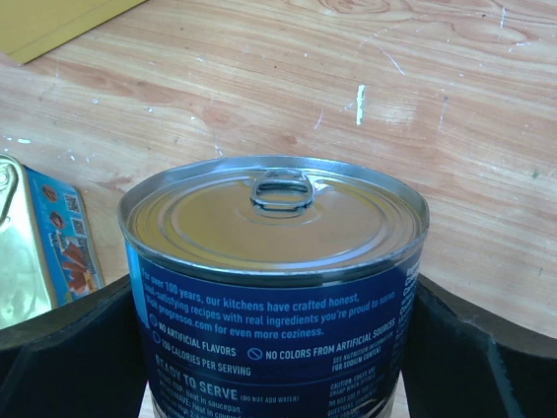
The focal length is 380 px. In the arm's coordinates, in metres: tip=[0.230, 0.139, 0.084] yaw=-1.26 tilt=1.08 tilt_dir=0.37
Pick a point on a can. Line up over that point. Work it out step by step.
Can: at (274, 263)
Going straight down, the gripper lands at: (278, 271)
Offset right in the image: about 0.009 m
Offset up in the image: about -0.003 m
Image right, in the arm's axes = (cos(yaw), sin(yaw)) = (cos(-1.26), sin(-1.26)) = (0.306, -0.952)
Image up, in the arm's axes = (-sin(yaw), cos(yaw)) = (0.952, 0.306)
Move = offset right * image right + offset up * image up = 0.009 * (0.306, -0.952) + (-0.003) * (0.952, 0.306) = (0.000, -0.009) m
New position = tip + move = (0.230, 0.139) + (0.000, -0.009) = (0.230, 0.130) m
Distance to move = sqrt(0.000^2 + (-0.009)^2) = 0.009 m
Lined up before the move (within 0.02 m)? 0.009 < 0.02, so yes
